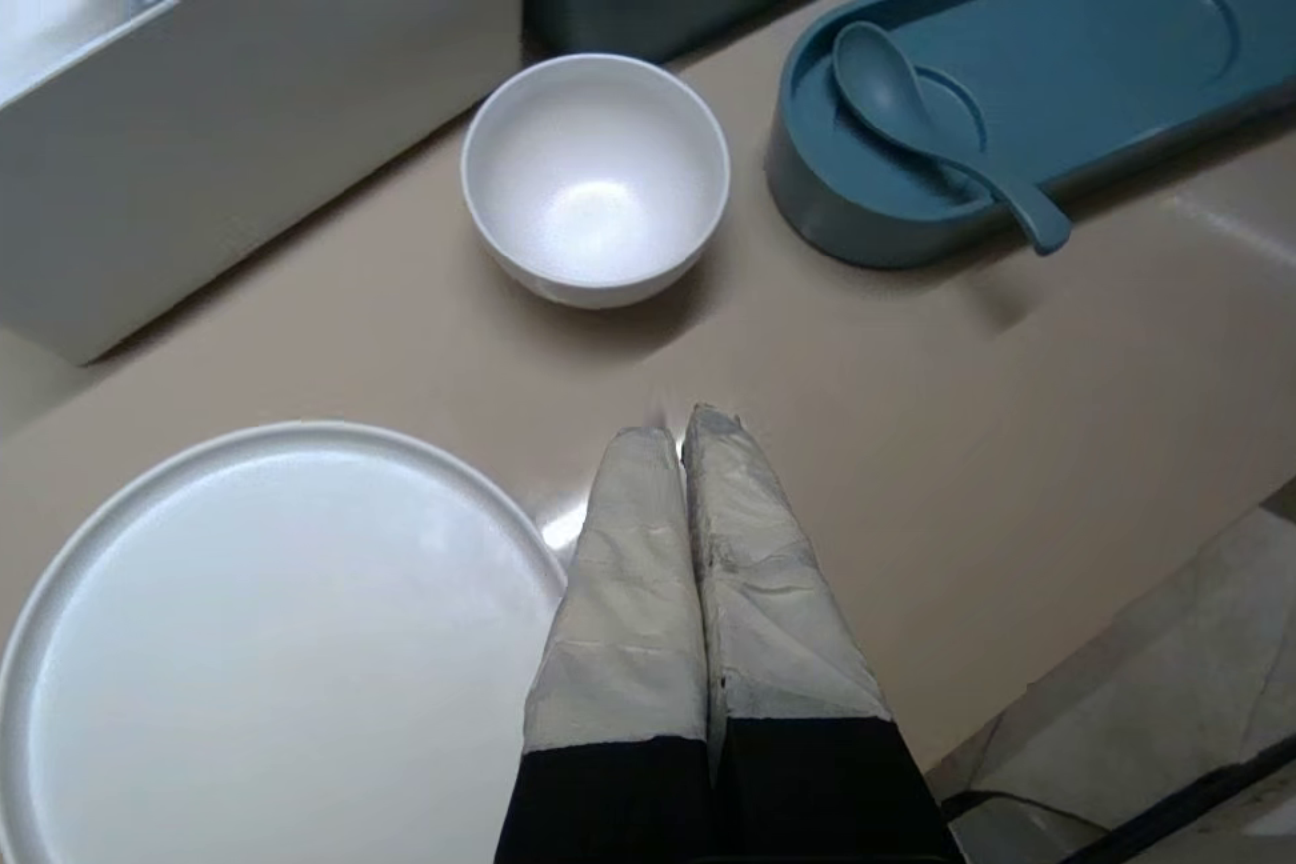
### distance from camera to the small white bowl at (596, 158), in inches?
16.3 in

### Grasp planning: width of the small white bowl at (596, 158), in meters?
0.113 m

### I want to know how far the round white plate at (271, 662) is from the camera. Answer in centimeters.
37.1 cm

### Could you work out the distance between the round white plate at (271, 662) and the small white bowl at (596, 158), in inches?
10.8 in

